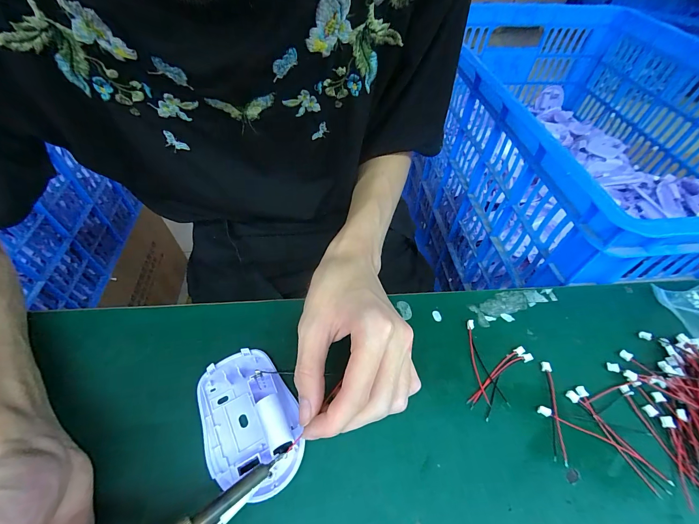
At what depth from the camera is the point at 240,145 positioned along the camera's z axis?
0.298 meters

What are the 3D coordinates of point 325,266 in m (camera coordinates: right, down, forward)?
(-0.019, 0.003, 0.239)

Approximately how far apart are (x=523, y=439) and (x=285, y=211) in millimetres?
314

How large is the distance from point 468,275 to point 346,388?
410 mm

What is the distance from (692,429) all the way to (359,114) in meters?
0.349

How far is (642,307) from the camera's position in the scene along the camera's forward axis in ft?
0.934

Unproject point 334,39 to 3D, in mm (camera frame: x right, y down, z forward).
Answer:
(-12, -169, 232)

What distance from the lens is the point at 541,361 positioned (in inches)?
9.75

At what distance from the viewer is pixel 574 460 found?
203 mm

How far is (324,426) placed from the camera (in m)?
0.183

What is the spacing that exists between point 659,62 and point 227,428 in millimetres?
924

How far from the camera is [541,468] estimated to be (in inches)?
7.90

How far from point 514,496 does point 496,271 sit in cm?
31.1

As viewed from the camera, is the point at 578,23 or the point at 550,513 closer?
the point at 550,513

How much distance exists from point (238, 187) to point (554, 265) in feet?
1.161

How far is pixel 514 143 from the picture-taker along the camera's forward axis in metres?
0.381

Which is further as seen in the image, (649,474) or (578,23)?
(578,23)

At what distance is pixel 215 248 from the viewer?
0.397 meters

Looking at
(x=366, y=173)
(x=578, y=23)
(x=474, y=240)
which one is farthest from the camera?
(x=578, y=23)

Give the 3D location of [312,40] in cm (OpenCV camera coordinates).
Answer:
(-2.7, -16.6, 22.9)

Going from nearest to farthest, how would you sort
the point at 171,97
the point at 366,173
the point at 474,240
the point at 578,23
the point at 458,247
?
1. the point at 171,97
2. the point at 366,173
3. the point at 474,240
4. the point at 458,247
5. the point at 578,23

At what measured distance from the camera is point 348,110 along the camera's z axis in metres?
0.282

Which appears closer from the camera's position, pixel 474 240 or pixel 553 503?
pixel 553 503
